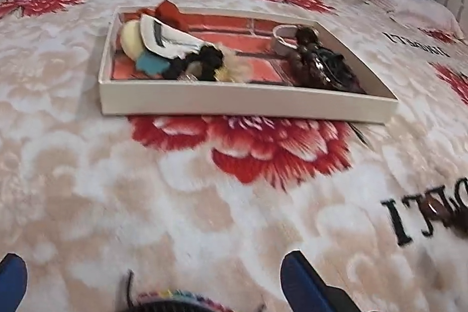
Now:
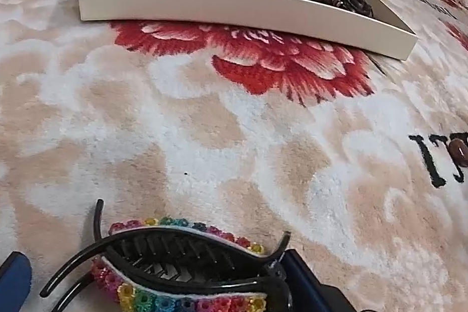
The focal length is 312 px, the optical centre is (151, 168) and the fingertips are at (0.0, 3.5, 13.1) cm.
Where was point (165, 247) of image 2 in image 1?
out of view
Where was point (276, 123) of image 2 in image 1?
[260, 207]
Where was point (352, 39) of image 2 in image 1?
[336, 114]
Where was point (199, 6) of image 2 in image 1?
[201, 103]
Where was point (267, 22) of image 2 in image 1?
[260, 110]
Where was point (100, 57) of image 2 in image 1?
[121, 153]
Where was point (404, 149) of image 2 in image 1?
[374, 216]
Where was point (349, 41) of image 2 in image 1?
[333, 116]
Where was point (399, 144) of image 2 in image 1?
[369, 213]
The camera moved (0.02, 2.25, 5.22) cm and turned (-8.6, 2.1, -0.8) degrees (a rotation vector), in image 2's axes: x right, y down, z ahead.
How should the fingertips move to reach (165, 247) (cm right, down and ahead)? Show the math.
Same point in image 1: out of view, so can't triangulate
Depth by eye ≈ 10.5 cm
Right of the camera = (x - centre x) · depth / focal length = (165 - 151) · 10.5 / 312 = 0.5 cm
Down from the camera = (y - centre y) · depth / focal length = (247 - 168) · 10.5 / 312 = 2.7 cm
Offset = (right, down, depth) - fingertips = (0.5, 2.7, 10.5) - (0.0, 3.5, 13.1) = (0.5, -0.8, -2.6) cm
Would the fingertips close on that exact spot? maybe
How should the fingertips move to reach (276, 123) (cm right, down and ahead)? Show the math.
Same point in image 1: (260, 207)
Lens distortion: too large to triangulate
Depth by eye ≈ 16.1 cm
Right of the camera ≈ 6.9 cm
Down from the camera ≈ -2.5 cm
Offset = (right, down, depth) - fingertips = (6.9, -2.5, 16.1) - (0.0, 3.5, 13.1) = (6.9, -6.0, 3.0) cm
Would the fingertips close on that exact spot? no
